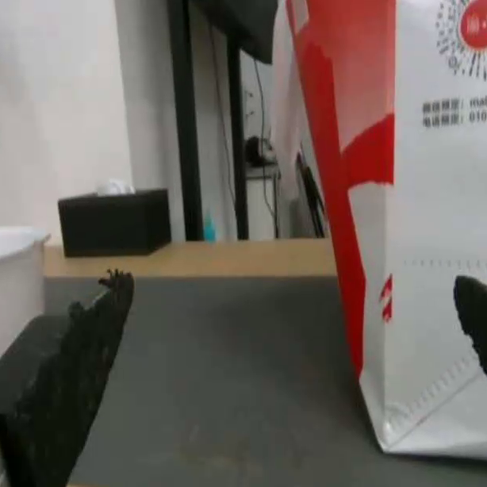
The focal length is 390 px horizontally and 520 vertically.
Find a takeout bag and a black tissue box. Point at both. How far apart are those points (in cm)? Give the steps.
Takeout bag: pixel (477, 125), depth ≈ 21.5 cm
Black tissue box: pixel (118, 224), depth ≈ 80.9 cm
Gap across the image ≈ 42.5 cm
Depth gap = 80.9 - 21.5 = 59.4 cm
Distance = √(gap across the image² + depth gap²) = √(42.5² + 59.4²) = 73.0 cm
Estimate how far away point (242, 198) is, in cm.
160.3
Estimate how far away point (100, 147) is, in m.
0.922
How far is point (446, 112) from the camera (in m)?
0.219
